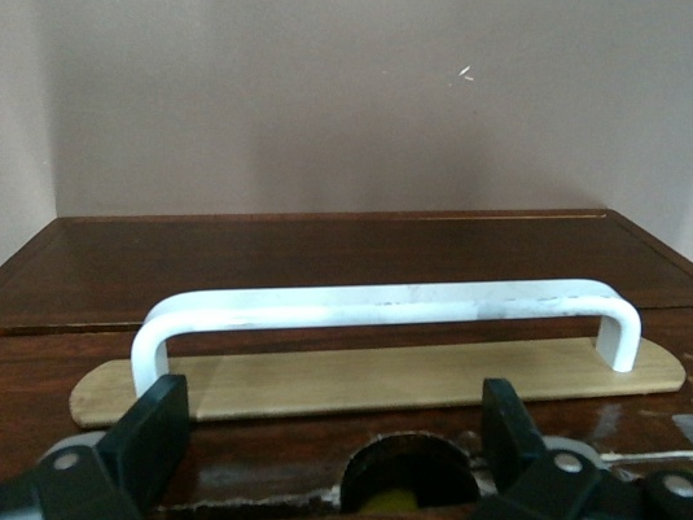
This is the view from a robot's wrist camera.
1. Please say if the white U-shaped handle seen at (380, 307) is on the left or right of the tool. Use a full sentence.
Relative to the end effector, the white U-shaped handle seen at (380, 307) falls on the right.
